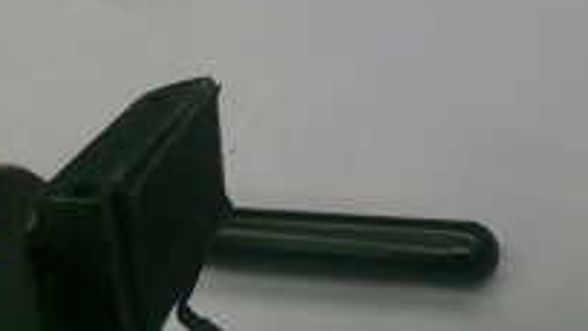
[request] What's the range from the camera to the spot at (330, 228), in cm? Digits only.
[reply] 16.5
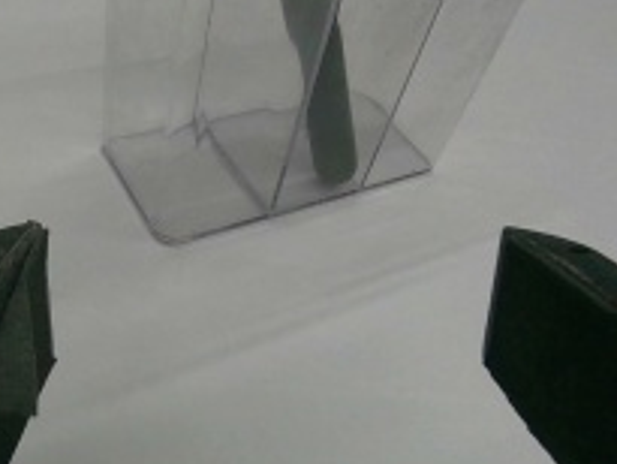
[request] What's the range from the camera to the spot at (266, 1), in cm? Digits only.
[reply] 16.4
